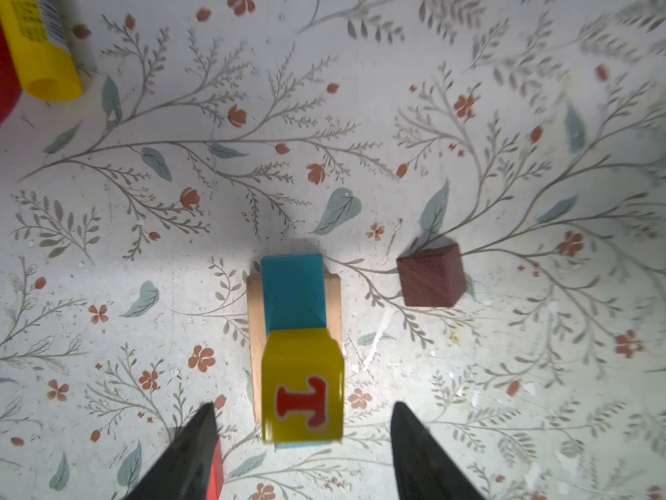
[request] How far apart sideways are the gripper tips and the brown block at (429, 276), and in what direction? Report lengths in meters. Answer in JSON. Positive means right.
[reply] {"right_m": 0.076}
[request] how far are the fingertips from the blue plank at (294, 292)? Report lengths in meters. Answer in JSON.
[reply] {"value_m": 0.055}
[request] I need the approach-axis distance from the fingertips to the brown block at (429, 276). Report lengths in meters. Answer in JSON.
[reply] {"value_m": 0.083}
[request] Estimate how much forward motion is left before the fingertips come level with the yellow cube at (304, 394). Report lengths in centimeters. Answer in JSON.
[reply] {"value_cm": 0.7}
